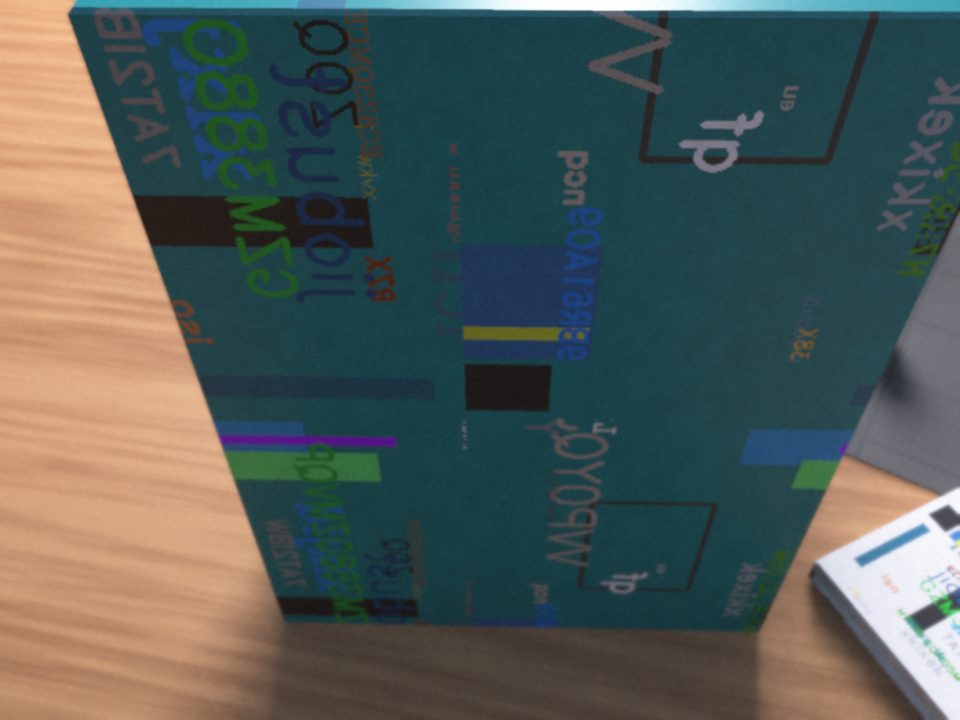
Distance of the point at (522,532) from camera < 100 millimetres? no
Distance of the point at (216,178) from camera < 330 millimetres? yes
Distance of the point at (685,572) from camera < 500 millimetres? yes
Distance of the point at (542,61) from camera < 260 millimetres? yes
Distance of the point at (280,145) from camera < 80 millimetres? no
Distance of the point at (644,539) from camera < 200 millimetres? no
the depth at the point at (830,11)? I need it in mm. about 145 millimetres
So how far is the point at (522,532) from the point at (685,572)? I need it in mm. about 53 millimetres
